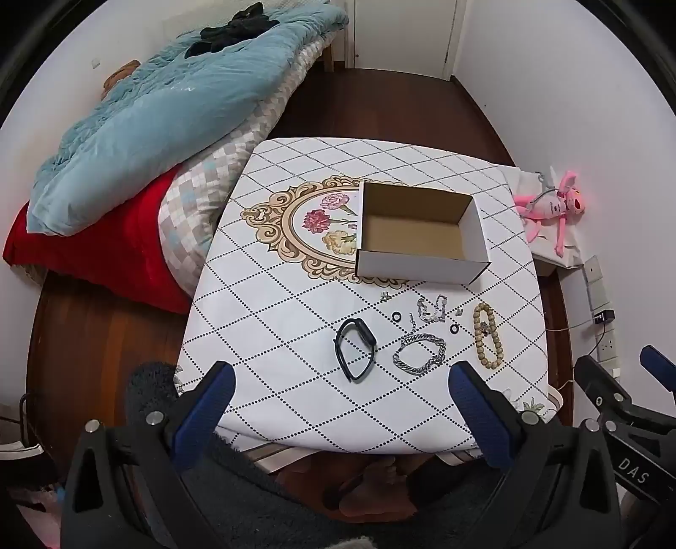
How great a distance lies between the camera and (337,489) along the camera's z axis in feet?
1.823

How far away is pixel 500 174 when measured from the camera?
0.466 m

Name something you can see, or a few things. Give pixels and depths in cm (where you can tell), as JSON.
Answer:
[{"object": "table", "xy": [279, 321], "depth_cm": 33.9}, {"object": "open white cardboard box", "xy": [418, 228], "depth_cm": 39.7}, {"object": "black smartwatch", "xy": [355, 348], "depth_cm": 32.5}, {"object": "silver chain bracelet", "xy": [419, 354]}, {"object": "thinner silver chain", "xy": [433, 309]}, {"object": "beaded bracelet", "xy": [488, 335]}]

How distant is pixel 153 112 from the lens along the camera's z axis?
0.320m

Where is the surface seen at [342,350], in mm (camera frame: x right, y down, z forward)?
(3, 81, 324)

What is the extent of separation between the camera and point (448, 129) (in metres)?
1.252

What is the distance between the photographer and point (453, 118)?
1.317 meters

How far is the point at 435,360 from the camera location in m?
0.315

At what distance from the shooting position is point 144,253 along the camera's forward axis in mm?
413

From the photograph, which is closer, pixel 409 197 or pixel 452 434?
pixel 452 434

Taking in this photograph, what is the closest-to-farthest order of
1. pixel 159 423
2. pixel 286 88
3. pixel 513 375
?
pixel 159 423 < pixel 513 375 < pixel 286 88

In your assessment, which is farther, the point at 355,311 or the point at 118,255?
the point at 118,255

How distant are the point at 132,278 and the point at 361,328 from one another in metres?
0.577

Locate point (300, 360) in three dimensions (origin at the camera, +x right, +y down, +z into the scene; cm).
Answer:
(-5.1, 9.3, 31.8)

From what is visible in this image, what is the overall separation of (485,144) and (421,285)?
1.435 metres

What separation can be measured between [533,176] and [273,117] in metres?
0.995

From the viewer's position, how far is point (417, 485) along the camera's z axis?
381 millimetres

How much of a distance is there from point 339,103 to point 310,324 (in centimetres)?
157.7
